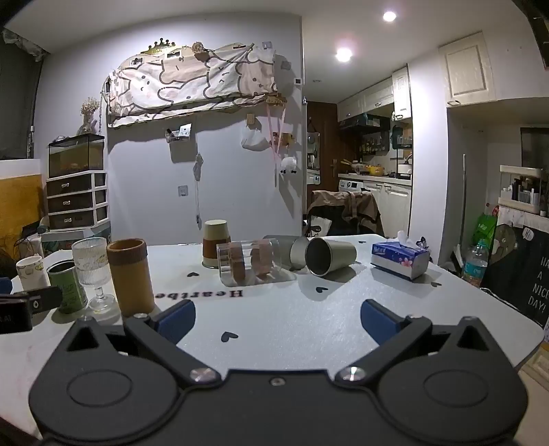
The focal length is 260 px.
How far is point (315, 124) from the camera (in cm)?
331.6
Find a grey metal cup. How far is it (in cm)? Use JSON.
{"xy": [294, 251], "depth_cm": 56.4}
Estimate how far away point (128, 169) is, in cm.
120.7
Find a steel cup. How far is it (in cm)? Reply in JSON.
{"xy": [330, 256], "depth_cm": 55.2}
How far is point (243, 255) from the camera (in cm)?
51.3
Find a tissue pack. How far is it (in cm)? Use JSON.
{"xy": [399, 258], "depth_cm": 51.0}
